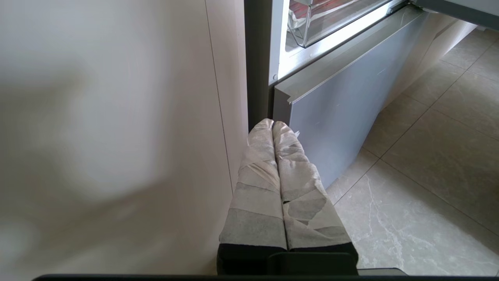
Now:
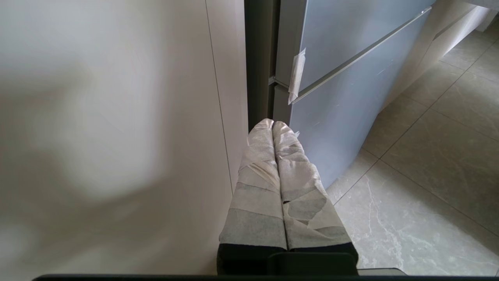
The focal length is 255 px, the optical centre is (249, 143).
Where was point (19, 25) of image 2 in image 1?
[18, 26]
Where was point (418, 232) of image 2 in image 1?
[419, 231]
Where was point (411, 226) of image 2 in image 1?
[412, 226]
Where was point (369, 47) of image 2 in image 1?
[369, 46]
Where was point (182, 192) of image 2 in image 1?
[182, 192]
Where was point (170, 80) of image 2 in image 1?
[169, 80]
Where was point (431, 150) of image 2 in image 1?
[432, 149]
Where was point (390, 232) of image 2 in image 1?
[391, 232]
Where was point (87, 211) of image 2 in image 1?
[87, 212]
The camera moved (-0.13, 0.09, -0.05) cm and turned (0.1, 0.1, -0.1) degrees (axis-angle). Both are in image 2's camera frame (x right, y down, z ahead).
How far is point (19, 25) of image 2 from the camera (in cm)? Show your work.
Match in image 1: (18, 26)
Lens distortion: small
Without the rotation = (18, 26) rotated by (-0.1, -0.1, 0.1) degrees = (18, 26)
Shift in x = 18 - 19 = -1 px, too small to triangulate
Depth by eye ~ 21.8 cm
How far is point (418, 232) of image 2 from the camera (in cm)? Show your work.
Match in image 1: (419, 231)
Lens distortion: small
Without the rotation = (419, 231) rotated by (-0.1, -0.1, 0.1) degrees = (418, 232)
Shift in x = 418 - 418 = 0 px, too small to triangulate
Depth by eye ~ 109.7 cm
